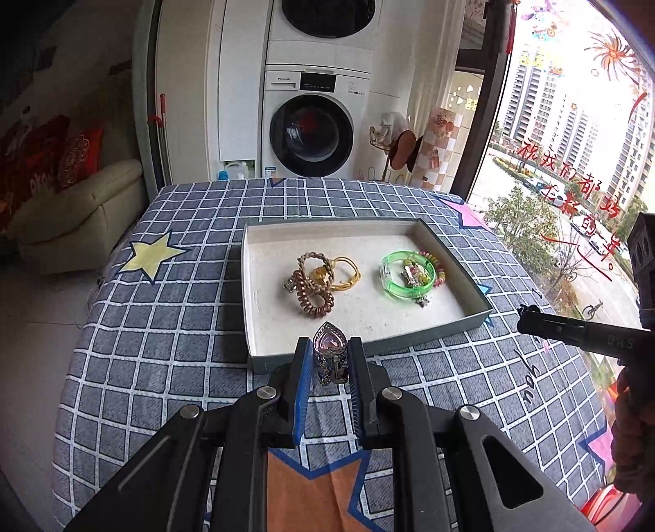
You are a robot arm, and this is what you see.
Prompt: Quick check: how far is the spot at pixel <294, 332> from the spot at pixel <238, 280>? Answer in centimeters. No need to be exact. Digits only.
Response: 11

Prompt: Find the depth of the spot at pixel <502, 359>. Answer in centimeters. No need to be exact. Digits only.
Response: 26

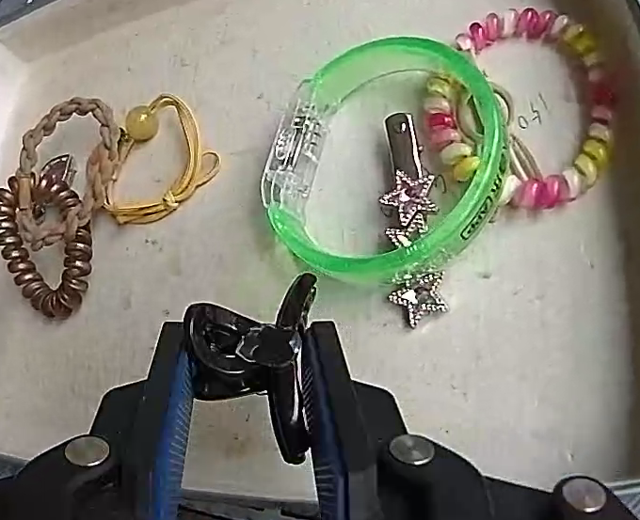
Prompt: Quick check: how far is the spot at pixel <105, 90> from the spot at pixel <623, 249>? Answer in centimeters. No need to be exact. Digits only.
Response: 22

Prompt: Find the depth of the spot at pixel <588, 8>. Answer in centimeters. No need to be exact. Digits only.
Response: 17

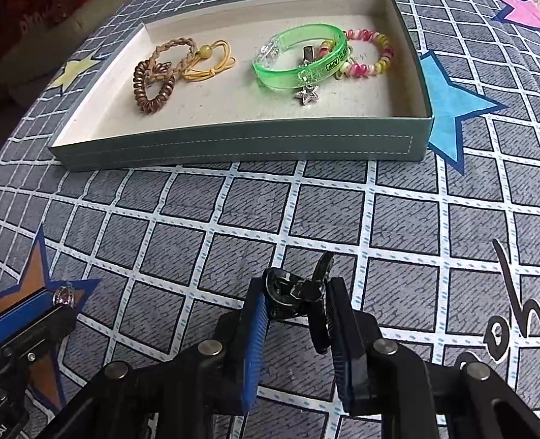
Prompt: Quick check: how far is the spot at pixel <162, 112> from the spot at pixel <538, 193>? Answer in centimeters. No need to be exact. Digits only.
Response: 29

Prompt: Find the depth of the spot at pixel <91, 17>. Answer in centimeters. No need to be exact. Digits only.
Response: 86

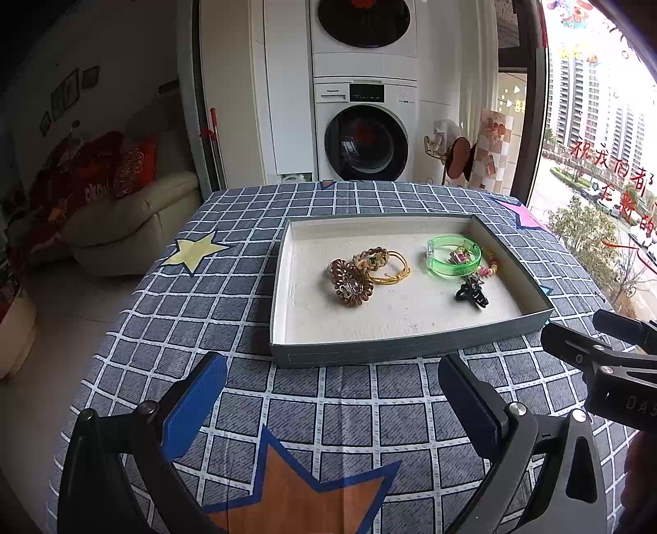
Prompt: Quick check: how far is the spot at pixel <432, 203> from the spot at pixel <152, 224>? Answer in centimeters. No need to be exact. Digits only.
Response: 107

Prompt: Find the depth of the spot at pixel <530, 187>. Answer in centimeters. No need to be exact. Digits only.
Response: 94

